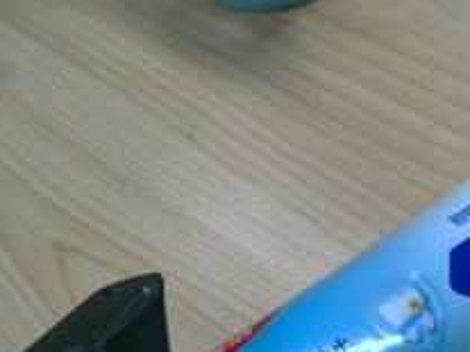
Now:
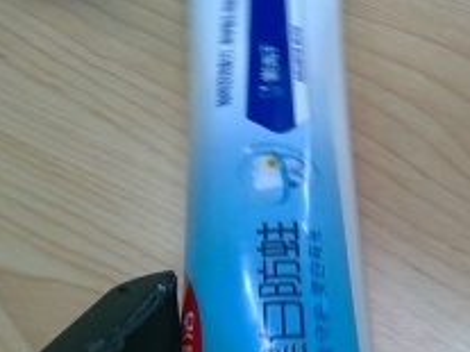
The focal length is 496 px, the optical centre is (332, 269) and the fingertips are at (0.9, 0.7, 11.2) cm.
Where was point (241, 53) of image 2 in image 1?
out of view
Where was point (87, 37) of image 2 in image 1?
[279, 123]
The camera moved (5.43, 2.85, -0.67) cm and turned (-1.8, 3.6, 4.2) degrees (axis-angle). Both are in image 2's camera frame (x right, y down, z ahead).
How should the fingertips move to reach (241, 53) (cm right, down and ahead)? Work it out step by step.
Match in image 1: out of view, so can't triangulate
Depth by eye ≈ 12.0 cm
Right of the camera = (x − centre x) × depth / focal length = (241 − 332) × 12.0 / 496 = -2.2 cm
Down from the camera = (y − centre y) × depth / focal length = (53 − 269) × 12.0 / 496 = -5.2 cm
Offset = (right, down, depth) − fingertips = (-2.2, -5.2, 12.0) − (0.9, 0.7, 11.2) = (-3.1, -5.9, 0.8) cm
Between the fingers? no
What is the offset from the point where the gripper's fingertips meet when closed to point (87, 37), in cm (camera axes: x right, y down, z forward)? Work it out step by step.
Match in image 1: (279, 123)
Lens distortion: small
Without the rotation = (279, 123) rotated by (1.8, -3.6, -4.2) degrees = (235, 110)
Disparity in x = 235 − 87 = 148 px
Pixels from centre = 235 − 332 = -97 px
Depth = (focal length × move right − pixels from centre × move ahead) / disparity = (496 × 5.43 − (-97) × (-0.67)) / 148 = (2693.28 − 64.99) / 148 = 2628.29 / 148 = 17.8 cm
Right of the camera ≈ -9.0 cm
Down from the camera ≈ -8.4 cm
Offset = (right, down, depth) − fingertips = (-9.0, -8.4, 17.8) − (0.9, 0.7, 11.2) = (-9.9, -9.1, 6.6) cm
Between the fingers? no
